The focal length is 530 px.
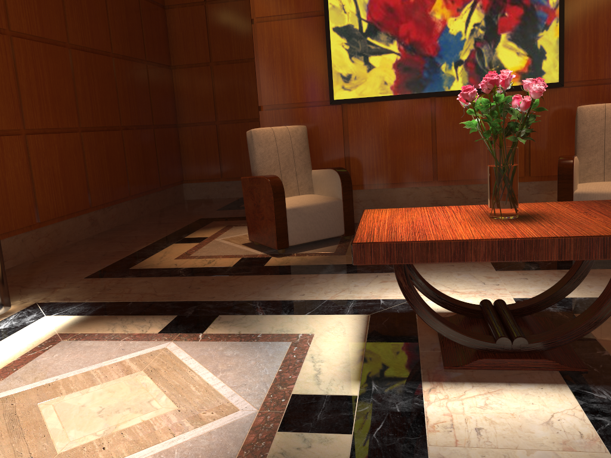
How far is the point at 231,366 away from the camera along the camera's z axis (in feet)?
7.23

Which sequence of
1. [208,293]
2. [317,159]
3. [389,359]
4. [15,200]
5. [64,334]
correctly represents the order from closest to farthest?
[389,359] → [64,334] → [208,293] → [15,200] → [317,159]

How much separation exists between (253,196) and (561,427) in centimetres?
297

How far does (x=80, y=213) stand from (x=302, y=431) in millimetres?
4164

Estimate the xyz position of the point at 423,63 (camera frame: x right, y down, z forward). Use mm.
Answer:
(1039, -1267, 4637)

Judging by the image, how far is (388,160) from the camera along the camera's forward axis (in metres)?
4.89

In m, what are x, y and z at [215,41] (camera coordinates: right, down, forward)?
(-1.22, -2.26, 7.18)

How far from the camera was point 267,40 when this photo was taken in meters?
4.90

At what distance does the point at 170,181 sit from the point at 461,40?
4.26m

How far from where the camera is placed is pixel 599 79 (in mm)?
4472

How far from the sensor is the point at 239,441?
1.67 meters

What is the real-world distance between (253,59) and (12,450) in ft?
20.1

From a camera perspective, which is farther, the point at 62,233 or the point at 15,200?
the point at 62,233

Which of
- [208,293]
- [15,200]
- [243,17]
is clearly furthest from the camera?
[243,17]

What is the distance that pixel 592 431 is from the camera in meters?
1.60

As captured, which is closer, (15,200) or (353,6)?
(15,200)

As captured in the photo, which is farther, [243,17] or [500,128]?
[243,17]

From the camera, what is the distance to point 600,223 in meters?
1.96

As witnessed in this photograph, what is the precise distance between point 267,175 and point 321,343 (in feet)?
6.33

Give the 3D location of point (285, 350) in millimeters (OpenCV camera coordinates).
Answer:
(-88, 626, 2321)

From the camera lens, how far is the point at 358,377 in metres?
2.03

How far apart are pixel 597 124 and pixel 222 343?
3348 mm

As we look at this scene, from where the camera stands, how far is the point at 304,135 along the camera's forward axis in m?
4.57
